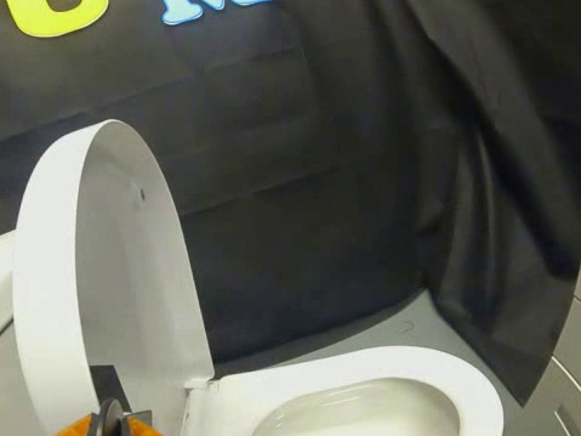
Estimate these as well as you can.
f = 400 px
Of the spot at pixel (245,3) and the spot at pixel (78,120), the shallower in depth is the spot at pixel (78,120).
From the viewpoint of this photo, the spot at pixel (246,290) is 45.1 in away.
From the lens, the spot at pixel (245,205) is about 43.1 in away.
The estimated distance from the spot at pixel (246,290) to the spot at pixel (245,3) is 38.5 in.
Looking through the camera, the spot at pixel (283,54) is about 42.5 in away.
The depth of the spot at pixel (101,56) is 35.3 in.
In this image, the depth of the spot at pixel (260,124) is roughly 42.4 in.
